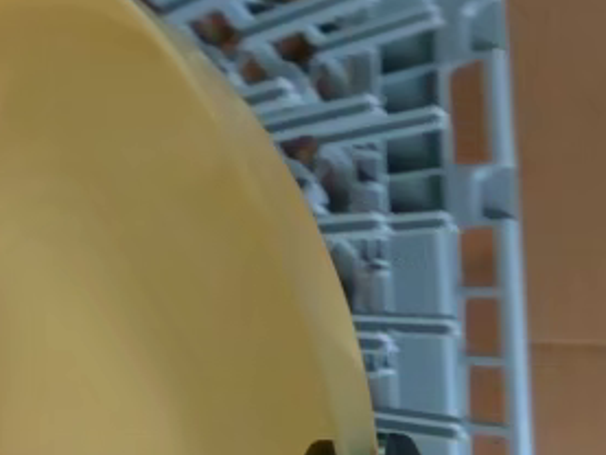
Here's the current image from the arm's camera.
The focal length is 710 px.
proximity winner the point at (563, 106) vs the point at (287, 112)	The point at (287, 112)
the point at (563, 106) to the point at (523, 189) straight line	0.071 meters
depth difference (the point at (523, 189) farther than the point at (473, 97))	0.162 meters
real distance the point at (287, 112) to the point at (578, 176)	0.268 meters
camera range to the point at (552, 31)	0.548 meters
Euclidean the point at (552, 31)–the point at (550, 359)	0.258 meters
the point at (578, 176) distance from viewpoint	0.531 meters
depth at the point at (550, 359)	0.546 meters
